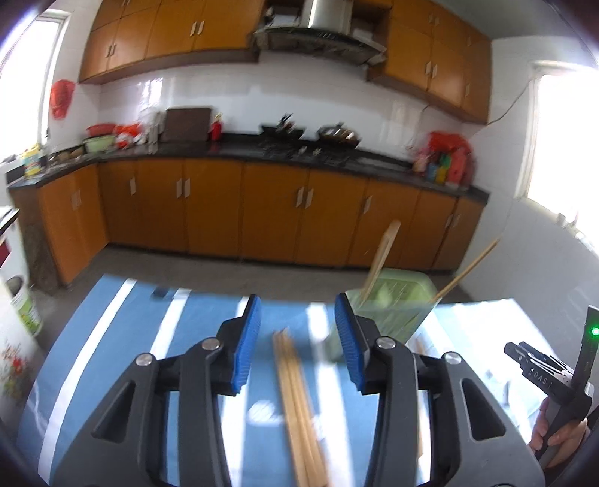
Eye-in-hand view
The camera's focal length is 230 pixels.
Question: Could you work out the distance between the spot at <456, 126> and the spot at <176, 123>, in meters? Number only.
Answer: 2.62

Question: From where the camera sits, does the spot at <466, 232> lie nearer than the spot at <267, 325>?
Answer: no

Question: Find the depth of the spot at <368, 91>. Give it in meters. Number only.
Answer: 1.56

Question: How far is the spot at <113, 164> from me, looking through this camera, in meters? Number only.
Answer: 1.14

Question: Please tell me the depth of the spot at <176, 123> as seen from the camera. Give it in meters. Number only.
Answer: 1.50

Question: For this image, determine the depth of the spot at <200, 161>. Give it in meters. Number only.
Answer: 1.22

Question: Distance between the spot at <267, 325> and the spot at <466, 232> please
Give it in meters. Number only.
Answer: 1.95

